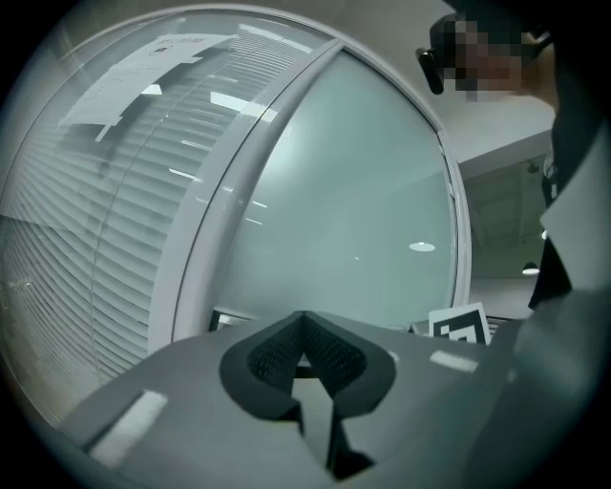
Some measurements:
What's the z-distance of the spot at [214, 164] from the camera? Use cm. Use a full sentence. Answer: Along the camera's viewing axis, the spot at [214, 164] is 16 cm out.
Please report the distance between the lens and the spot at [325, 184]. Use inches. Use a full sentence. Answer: The camera sees the spot at [325, 184] at a depth of 11 in.
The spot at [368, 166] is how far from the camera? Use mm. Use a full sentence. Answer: From the lens, the spot at [368, 166] is about 323 mm away.
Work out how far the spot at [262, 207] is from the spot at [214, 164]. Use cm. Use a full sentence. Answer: The distance of the spot at [262, 207] from the spot at [214, 164] is about 9 cm.
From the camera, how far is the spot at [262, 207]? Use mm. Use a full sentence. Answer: The spot at [262, 207] lies at roughly 224 mm from the camera.
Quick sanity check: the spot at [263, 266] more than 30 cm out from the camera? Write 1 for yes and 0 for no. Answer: 0
